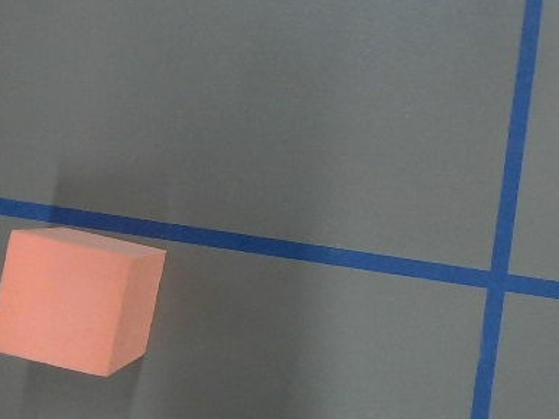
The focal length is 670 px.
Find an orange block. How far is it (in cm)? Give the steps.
Location: (78, 289)
Edges: (1, 283), (152, 317)
Size in pixels = √((152 - 1)² + (317 - 283)²) = 155 px
Physical size ≈ 8.2 cm
Depth = focal length × physical size / size in pixels = 670 × 8.2 / 155 = 35.4 cm
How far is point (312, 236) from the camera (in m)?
0.387
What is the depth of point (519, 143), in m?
0.387
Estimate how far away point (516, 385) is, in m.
0.381
